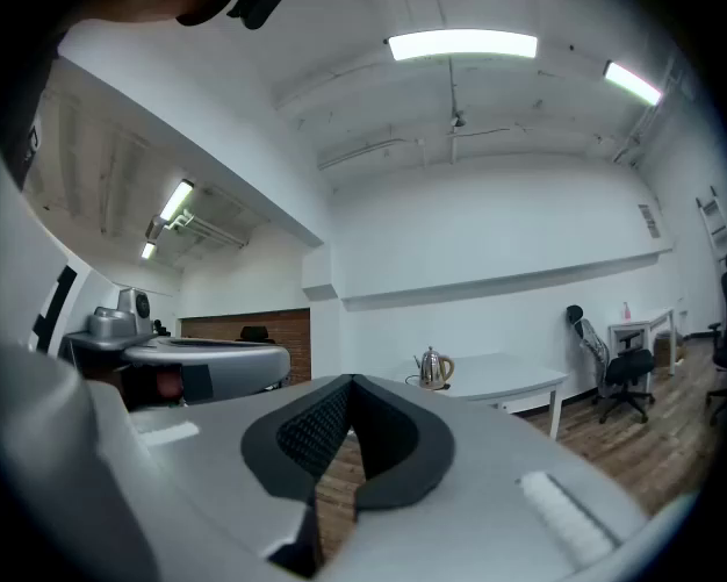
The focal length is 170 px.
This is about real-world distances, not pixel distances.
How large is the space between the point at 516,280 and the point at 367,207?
1.91 m

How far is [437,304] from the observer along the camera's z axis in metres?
1.77

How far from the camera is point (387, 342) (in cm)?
188.3

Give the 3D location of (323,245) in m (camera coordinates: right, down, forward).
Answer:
(-0.470, -0.533, 1.992)

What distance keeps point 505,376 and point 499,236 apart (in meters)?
1.38

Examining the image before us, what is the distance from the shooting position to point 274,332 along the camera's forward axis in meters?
2.46

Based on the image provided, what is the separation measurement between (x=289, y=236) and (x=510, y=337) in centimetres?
311.6

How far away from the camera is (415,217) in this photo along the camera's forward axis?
1.86 metres

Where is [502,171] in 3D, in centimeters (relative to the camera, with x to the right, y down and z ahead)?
(170.1, -145.1, 156.7)

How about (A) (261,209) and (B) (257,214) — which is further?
(B) (257,214)

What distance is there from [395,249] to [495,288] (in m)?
1.14

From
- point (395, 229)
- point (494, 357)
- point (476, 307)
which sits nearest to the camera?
point (494, 357)

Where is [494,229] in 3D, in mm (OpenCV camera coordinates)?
(1363, -637, 1536)

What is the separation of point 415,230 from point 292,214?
4.223ft

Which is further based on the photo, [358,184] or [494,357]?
[358,184]

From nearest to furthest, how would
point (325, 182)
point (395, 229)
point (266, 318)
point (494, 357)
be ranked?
point (494, 357) → point (395, 229) → point (325, 182) → point (266, 318)

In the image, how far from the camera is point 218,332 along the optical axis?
2975mm

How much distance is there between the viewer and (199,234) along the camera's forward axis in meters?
2.58

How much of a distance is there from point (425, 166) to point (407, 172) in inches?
9.86

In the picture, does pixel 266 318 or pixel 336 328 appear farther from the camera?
pixel 266 318

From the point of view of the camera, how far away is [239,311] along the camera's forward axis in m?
2.64

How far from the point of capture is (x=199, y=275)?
353.5cm

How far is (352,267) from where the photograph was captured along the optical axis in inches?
79.05
